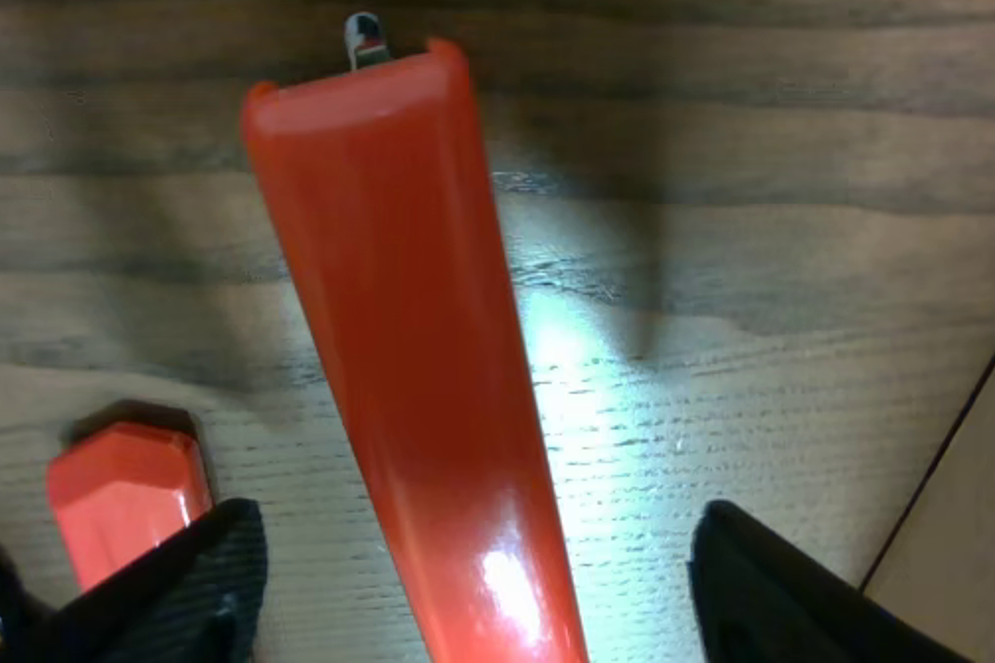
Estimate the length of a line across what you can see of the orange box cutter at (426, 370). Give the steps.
Real size ≈ 2.1 cm
Edge pixels: (335, 393), (523, 346)
Size in the image = √((523 − 335)² + (393 − 346)²) = 194 px
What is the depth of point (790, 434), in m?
0.119
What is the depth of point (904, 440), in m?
0.122
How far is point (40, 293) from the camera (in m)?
0.095
